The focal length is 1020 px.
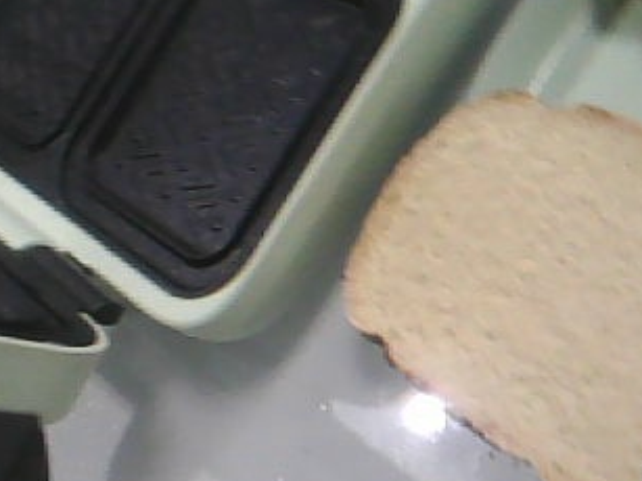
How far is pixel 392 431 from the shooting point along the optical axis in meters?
0.355

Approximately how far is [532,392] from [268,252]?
0.100 meters

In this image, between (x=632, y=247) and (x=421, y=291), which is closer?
(x=632, y=247)

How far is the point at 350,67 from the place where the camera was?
0.347 metres

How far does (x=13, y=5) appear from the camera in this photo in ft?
1.608

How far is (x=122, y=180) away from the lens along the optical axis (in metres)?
0.399

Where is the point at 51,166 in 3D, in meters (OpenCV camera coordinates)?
(-0.109, -0.030, 0.420)

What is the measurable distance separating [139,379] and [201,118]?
11.9 cm

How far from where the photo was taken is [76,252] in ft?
1.282

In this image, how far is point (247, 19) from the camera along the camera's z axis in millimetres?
391

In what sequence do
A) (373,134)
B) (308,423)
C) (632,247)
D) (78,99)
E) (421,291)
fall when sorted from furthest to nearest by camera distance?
(78,99) > (308,423) > (373,134) > (421,291) > (632,247)

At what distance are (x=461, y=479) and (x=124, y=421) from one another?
16.1 centimetres

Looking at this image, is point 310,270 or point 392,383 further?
point 310,270

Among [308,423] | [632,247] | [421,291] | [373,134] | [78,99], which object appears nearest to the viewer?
[632,247]

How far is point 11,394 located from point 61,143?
15.3 centimetres

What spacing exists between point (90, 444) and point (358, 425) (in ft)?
0.443

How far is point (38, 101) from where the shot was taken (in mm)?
449

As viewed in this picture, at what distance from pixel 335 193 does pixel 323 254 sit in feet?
0.090

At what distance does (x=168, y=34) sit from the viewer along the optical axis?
0.413m

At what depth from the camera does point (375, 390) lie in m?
0.365

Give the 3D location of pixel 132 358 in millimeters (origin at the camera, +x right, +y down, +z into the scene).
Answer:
(-80, 51, 441)

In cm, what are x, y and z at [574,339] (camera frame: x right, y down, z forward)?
(7.3, 2.8, 29.1)

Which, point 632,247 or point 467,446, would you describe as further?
point 467,446
